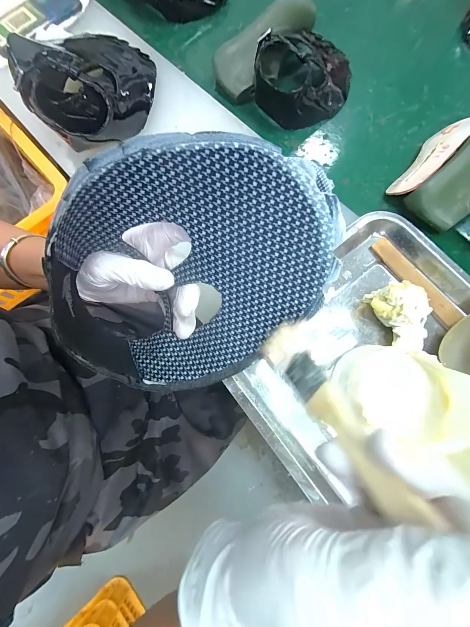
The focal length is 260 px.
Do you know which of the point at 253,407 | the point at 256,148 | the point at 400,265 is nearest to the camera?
the point at 256,148

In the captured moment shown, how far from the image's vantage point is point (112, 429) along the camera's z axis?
31.3 centimetres

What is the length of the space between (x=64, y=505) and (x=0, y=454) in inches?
4.30

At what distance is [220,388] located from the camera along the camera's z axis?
40.9 cm

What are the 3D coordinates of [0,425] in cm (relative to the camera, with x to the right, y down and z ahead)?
(-16.3, 7.8, 17.8)

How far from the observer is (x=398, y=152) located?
0.414 metres

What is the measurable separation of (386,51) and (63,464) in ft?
2.566

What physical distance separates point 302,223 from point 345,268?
18.7 cm

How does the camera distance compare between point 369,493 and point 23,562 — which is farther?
point 23,562

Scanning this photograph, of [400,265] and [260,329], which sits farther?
[400,265]

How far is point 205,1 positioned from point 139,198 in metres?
0.654

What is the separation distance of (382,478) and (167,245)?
0.633 ft

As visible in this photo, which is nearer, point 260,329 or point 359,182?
point 260,329

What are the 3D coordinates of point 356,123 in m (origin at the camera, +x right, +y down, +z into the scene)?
(0.203, -0.317, 0.427)

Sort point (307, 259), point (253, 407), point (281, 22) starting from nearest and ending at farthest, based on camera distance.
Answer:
point (307, 259) < point (253, 407) < point (281, 22)

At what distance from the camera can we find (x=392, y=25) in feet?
1.630

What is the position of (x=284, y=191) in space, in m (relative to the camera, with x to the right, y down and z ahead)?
(0.029, -0.071, 0.150)

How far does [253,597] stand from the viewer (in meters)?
0.101

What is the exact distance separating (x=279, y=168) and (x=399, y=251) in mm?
246

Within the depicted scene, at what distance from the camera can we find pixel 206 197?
15.9 centimetres

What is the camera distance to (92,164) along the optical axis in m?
0.142

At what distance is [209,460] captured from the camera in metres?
0.404

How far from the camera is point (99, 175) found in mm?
148
